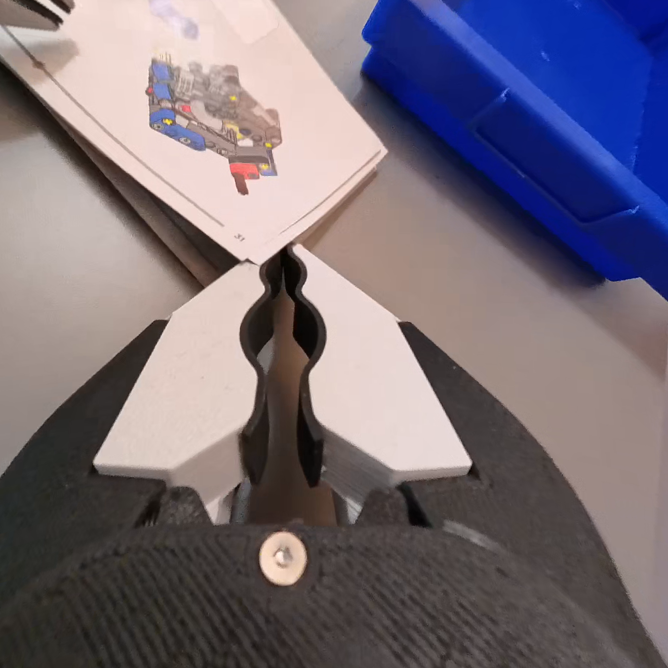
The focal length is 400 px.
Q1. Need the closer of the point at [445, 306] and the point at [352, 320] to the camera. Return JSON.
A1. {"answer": "point at [352, 320]"}

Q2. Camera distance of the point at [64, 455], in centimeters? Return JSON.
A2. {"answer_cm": 6}

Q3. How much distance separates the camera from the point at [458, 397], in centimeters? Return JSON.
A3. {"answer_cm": 8}

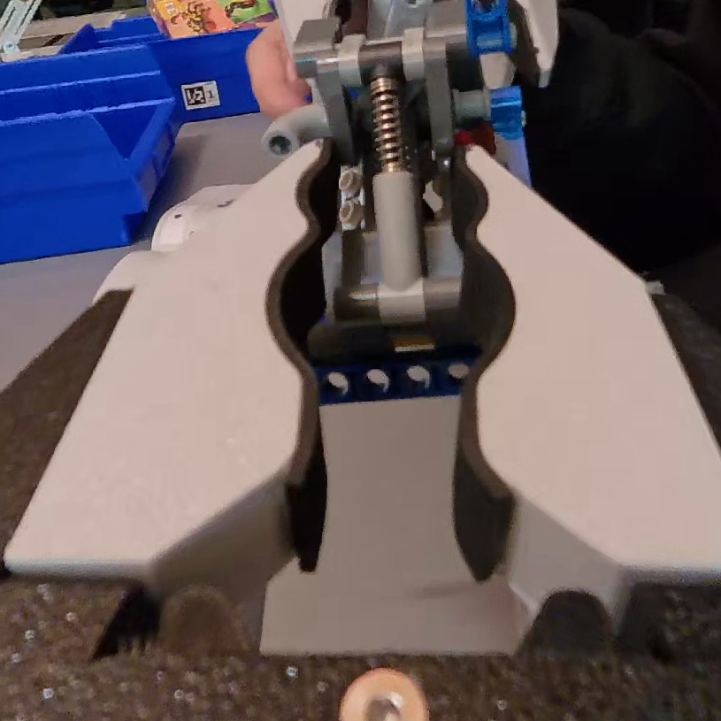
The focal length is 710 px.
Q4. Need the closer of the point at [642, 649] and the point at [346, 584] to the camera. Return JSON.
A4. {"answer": "point at [642, 649]"}

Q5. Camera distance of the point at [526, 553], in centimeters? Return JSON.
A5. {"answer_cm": 7}

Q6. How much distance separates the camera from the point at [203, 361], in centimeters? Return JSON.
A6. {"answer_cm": 9}

